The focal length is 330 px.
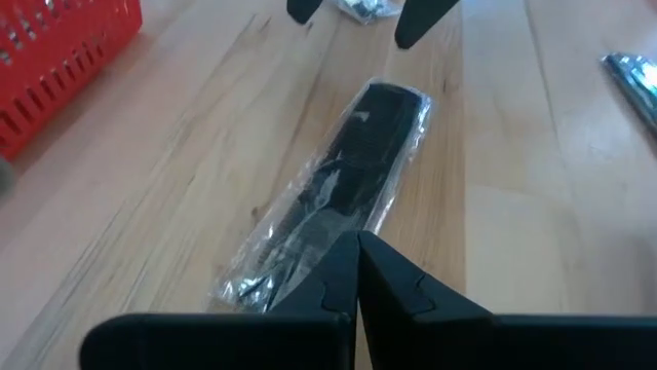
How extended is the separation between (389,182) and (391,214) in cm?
1.5

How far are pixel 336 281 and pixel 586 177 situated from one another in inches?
5.31

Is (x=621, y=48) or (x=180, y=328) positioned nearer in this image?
(x=180, y=328)

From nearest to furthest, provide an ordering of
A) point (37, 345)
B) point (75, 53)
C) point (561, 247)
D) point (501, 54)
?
point (37, 345), point (561, 247), point (75, 53), point (501, 54)

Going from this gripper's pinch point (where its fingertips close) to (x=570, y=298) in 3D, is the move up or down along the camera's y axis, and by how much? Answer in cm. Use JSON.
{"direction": "down", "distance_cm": 1.8}

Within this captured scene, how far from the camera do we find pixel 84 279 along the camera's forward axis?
0.109m

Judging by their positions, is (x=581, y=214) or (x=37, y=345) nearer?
(x=37, y=345)

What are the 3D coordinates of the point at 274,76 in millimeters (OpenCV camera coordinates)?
(-29, -59, 175)

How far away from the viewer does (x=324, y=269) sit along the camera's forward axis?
7.6 centimetres

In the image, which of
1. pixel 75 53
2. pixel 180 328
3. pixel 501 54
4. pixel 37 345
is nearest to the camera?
pixel 180 328

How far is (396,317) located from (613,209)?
12.5cm

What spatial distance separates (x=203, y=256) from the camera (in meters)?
0.115

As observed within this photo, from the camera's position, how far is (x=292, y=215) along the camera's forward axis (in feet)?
0.414

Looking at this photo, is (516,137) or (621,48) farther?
(621,48)

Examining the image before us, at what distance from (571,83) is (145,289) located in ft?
0.744

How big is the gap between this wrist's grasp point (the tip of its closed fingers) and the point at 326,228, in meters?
0.018

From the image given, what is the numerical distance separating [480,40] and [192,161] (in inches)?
7.18

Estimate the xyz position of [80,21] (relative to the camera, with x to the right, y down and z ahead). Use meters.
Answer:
(-0.114, -0.076, 0.150)

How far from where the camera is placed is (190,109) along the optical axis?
0.519ft

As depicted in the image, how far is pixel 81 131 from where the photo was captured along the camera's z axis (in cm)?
14.7

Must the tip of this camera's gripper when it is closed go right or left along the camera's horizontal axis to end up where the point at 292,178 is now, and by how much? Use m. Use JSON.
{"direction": "left", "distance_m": 0.026}

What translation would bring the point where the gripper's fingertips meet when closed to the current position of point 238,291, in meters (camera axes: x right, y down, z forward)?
(-0.040, 0.015, -0.001)

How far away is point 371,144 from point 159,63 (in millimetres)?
124

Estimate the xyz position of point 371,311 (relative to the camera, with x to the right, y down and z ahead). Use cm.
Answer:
(1.0, 3.1, 8.5)

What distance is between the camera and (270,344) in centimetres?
3.4

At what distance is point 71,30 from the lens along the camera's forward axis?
14.6cm

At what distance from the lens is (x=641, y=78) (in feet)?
0.597
